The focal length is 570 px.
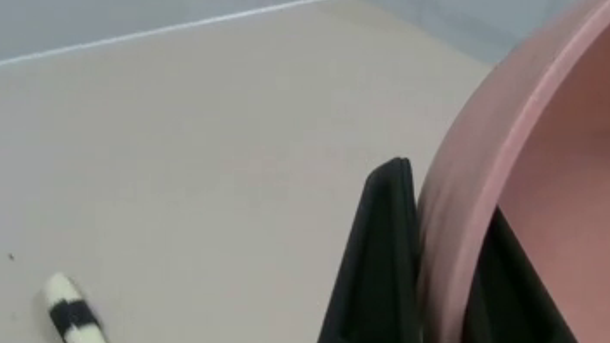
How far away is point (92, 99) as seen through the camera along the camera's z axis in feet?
2.143

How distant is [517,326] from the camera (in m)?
0.075

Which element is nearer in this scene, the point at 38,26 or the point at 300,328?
the point at 300,328

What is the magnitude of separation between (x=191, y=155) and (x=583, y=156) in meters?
0.484

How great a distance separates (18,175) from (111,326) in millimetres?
222

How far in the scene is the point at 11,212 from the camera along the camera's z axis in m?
0.512

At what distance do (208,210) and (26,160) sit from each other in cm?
19.4

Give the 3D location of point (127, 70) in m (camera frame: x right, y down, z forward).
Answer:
(-0.201, -0.114, 0.693)

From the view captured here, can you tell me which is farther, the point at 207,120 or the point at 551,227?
the point at 207,120

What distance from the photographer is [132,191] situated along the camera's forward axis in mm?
538

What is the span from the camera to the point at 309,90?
0.692 metres

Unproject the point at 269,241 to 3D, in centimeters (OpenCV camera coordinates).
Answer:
(-2.9, 6.0, 48.0)

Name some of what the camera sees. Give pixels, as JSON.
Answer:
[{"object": "dark band", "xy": [73, 317]}]

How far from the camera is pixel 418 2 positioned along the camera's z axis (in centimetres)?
102.6

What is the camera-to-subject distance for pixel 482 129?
9.0cm

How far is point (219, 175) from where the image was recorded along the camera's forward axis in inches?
21.92

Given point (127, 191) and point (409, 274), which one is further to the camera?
point (127, 191)

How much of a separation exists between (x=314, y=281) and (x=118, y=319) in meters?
0.142
